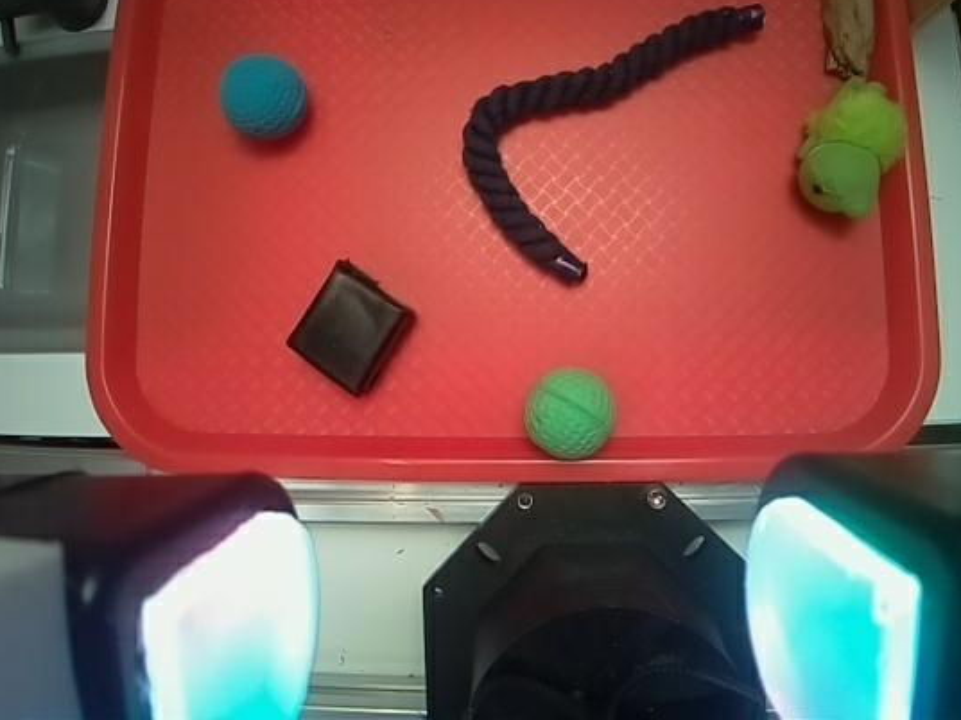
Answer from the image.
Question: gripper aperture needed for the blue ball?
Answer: 3.9 centimeters

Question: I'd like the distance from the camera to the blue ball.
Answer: 27.0 centimeters

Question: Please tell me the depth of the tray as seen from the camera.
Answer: 28.2 centimeters

